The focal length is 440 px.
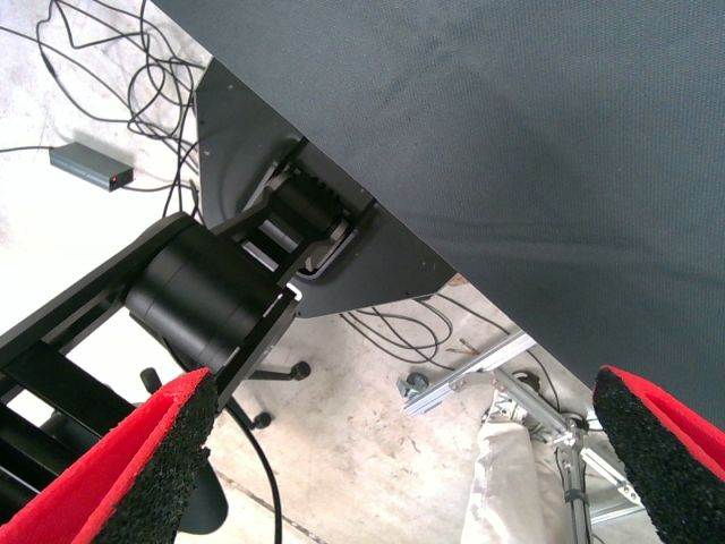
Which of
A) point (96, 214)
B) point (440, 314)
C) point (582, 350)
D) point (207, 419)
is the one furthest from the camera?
point (96, 214)

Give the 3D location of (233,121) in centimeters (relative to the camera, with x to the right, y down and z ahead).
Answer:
(-25.4, -30.8, 84.6)

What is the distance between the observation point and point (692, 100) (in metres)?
0.144

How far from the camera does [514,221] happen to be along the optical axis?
0.594ft

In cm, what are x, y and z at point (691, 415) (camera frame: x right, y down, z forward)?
(5.9, 2.4, 7.7)

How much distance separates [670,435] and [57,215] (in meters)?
1.872

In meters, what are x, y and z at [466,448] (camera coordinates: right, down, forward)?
(0.372, 0.617, 1.596)

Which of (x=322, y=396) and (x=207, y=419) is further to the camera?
(x=322, y=396)

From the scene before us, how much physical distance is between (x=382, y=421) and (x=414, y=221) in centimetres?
156.4

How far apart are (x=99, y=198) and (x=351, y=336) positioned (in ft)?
3.137

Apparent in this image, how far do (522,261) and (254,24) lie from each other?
0.146 m

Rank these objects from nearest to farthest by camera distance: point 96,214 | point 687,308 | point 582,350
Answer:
point 687,308
point 582,350
point 96,214

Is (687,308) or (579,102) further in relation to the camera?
(687,308)

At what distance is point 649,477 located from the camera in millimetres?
78

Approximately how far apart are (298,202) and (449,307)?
66.0 centimetres

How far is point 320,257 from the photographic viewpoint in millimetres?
905

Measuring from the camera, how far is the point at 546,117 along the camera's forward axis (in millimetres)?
158

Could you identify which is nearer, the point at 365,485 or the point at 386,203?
the point at 386,203

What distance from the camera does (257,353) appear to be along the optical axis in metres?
0.436

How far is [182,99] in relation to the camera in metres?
1.168

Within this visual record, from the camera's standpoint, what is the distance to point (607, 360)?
0.200m

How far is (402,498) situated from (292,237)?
4.997 ft

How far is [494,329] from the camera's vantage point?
1.301 m
